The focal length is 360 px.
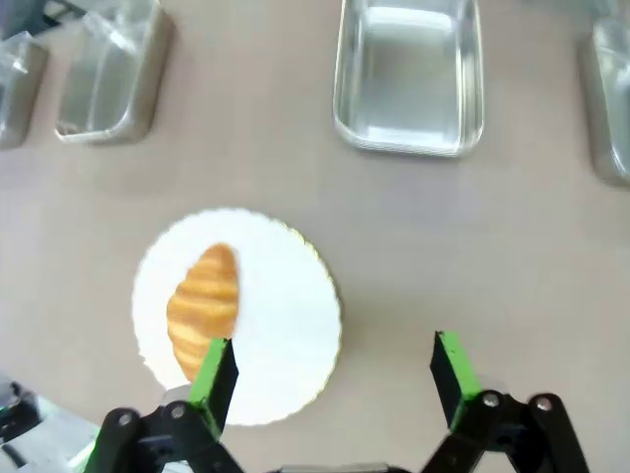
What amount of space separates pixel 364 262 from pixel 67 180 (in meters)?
0.389

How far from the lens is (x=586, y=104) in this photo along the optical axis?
0.953ft

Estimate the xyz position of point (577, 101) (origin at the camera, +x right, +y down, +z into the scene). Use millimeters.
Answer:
(282, -147, 293)

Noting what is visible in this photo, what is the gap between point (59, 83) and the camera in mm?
402

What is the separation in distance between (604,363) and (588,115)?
0.883 ft

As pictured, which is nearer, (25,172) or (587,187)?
(587,187)

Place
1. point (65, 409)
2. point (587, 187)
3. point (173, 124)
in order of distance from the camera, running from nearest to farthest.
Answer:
point (587, 187) → point (173, 124) → point (65, 409)

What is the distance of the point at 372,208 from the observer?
330mm

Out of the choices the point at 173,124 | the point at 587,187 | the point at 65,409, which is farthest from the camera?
the point at 65,409

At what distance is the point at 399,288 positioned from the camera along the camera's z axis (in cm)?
32.3

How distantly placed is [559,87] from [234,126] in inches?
13.88

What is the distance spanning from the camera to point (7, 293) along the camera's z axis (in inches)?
16.22

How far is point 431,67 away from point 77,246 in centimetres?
46.0

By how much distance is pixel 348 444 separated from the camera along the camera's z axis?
1.081 ft

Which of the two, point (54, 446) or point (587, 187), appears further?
point (54, 446)

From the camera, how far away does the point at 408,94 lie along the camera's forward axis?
1.072ft

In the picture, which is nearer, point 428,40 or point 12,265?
point 428,40

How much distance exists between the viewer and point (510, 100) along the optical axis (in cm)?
30.9

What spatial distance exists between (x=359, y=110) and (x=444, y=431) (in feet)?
1.097

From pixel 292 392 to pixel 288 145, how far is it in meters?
0.240

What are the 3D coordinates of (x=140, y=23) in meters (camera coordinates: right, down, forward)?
(-0.224, -0.275, 0.367)

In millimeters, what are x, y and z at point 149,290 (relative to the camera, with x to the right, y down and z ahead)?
(-176, 57, 352)

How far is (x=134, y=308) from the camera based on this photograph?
35.4cm
